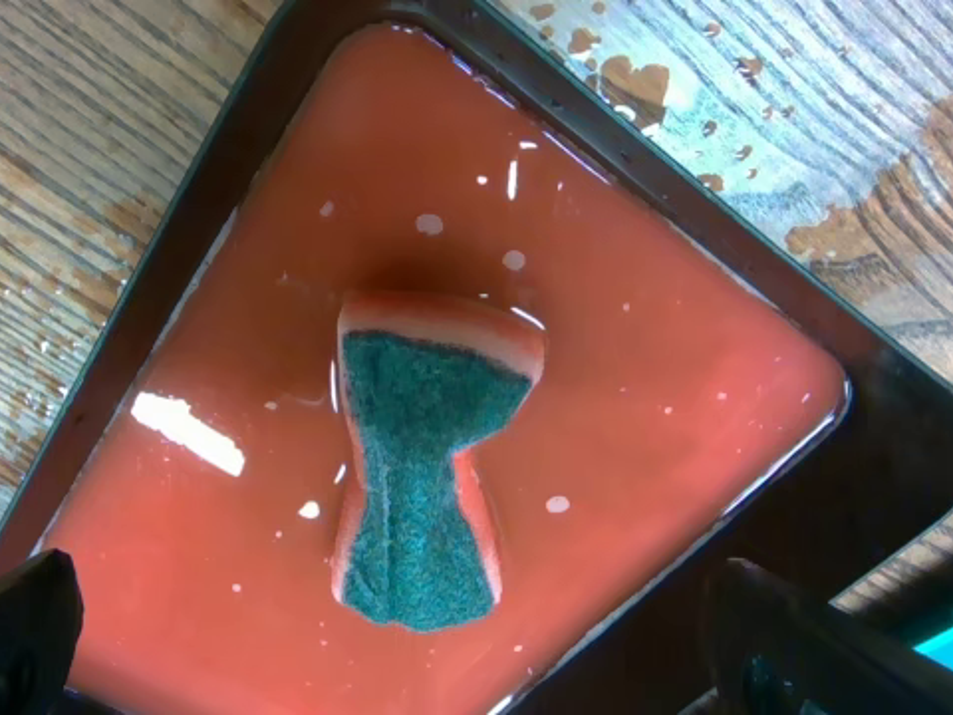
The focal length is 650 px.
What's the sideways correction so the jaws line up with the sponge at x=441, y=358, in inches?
0.5 in right

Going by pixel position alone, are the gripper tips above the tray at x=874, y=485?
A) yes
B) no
B) no

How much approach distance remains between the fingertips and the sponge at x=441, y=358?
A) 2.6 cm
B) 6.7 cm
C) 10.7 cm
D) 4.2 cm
B) 6.7 cm

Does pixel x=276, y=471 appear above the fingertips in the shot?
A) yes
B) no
A) yes

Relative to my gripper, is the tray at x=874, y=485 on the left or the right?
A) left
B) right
B) right

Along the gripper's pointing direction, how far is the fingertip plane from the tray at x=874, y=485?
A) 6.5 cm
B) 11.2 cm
A) 6.5 cm

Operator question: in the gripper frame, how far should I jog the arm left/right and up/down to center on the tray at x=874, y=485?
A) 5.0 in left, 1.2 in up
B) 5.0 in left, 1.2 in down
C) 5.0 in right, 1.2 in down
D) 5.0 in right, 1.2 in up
C) 5.0 in right, 1.2 in down

